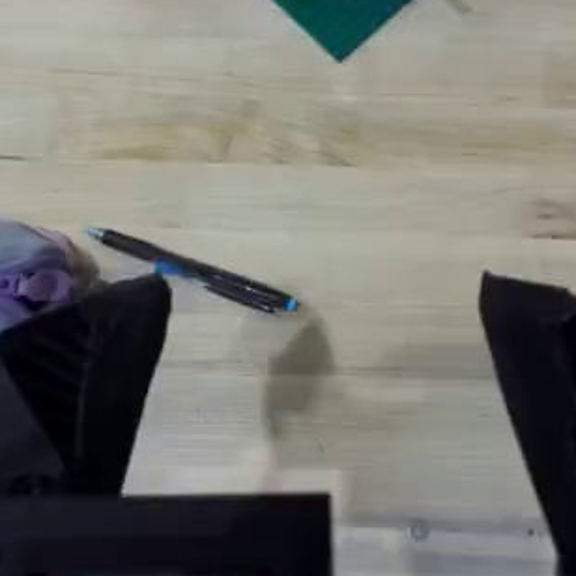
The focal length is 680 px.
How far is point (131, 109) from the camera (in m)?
0.468
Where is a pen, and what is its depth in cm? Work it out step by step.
Pixel: (227, 285)
Edges: (86, 230), (293, 309)
Size in pixels = √((293 − 86)² + (309 − 230)²) = 222 px
Real size ≈ 14.4 cm
Distance from the camera = focal length × real size ÷ size in pixels = 680 × 14.4 ÷ 222 = 44.1 cm
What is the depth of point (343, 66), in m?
0.471
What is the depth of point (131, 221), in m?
0.451
